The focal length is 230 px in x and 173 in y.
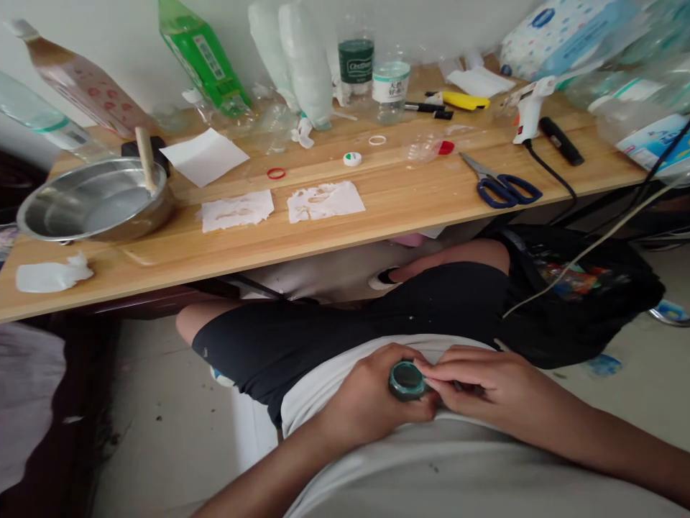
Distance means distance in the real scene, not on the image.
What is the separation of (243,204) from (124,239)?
0.571 ft

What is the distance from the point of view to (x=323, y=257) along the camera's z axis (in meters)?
1.094

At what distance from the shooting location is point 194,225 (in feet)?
1.173

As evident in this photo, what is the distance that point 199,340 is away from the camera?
0.467 meters

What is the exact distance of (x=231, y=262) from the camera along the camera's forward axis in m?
0.326

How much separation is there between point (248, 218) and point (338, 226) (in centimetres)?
14.2

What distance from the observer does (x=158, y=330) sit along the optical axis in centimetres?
97.4

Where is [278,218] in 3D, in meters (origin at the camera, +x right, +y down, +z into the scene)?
(-0.101, -0.082, 0.348)

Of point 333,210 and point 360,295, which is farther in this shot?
point 360,295

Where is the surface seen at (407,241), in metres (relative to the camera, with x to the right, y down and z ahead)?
(0.267, -0.102, 0.961)

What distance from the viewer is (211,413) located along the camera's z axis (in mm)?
847

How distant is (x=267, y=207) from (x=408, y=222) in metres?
0.221

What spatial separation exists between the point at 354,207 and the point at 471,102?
37.5cm

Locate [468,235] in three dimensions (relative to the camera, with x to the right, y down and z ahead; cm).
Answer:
(55.9, -14.1, 102.5)

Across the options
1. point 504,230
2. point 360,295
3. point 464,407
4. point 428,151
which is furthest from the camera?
point 360,295

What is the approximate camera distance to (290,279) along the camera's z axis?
1.058 metres

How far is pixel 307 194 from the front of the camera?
370 mm

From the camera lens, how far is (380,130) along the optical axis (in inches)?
17.37

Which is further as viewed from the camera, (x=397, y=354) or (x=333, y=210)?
(x=333, y=210)

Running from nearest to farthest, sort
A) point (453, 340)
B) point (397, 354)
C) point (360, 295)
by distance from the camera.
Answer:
1. point (397, 354)
2. point (453, 340)
3. point (360, 295)

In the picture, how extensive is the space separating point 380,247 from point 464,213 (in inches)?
28.98

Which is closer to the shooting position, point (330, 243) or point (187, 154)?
point (330, 243)

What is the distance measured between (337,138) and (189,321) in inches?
23.55
